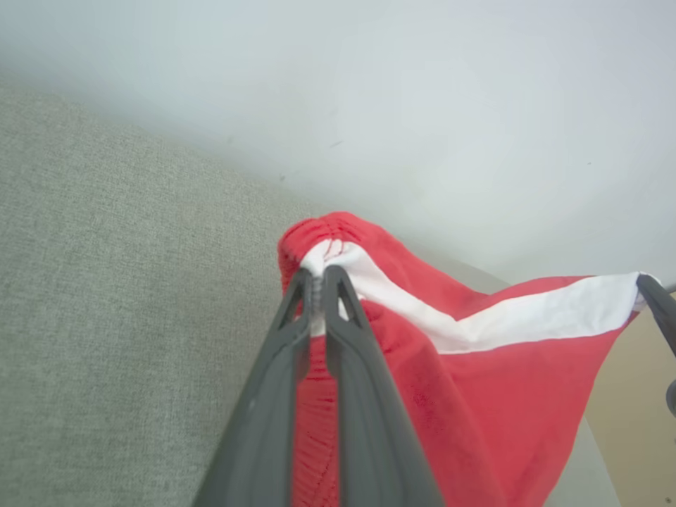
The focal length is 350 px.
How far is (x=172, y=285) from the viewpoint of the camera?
0.196 m

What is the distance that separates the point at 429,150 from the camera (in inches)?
19.65

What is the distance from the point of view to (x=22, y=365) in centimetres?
12.8

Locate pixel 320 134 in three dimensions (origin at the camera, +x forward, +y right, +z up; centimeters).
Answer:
(44.3, -2.3, 15.1)

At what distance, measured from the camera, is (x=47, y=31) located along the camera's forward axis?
292 millimetres

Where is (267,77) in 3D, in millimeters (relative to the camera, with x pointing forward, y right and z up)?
(374, -77, 192)

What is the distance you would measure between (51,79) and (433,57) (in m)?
0.405

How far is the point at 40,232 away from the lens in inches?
6.38

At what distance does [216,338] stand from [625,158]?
2.334 feet

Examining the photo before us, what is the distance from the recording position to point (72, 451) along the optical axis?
0.407 feet

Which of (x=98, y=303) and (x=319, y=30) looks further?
(x=319, y=30)

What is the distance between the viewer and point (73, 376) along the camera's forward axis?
0.138 meters

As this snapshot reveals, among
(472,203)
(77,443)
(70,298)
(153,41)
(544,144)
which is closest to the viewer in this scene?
(77,443)

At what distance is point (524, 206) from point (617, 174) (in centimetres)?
16.3

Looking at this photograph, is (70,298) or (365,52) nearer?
(70,298)

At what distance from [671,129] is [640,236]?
0.340 m

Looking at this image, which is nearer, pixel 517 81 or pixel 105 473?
pixel 105 473

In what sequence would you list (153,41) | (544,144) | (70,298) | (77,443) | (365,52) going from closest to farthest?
(77,443), (70,298), (153,41), (365,52), (544,144)

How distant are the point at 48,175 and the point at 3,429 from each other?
0.138 meters

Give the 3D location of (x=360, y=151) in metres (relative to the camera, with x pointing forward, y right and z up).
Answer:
(0.477, 0.030, 0.140)

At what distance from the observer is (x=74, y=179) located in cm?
19.3

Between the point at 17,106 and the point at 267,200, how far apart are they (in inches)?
7.37

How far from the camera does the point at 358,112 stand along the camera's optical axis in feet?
1.414
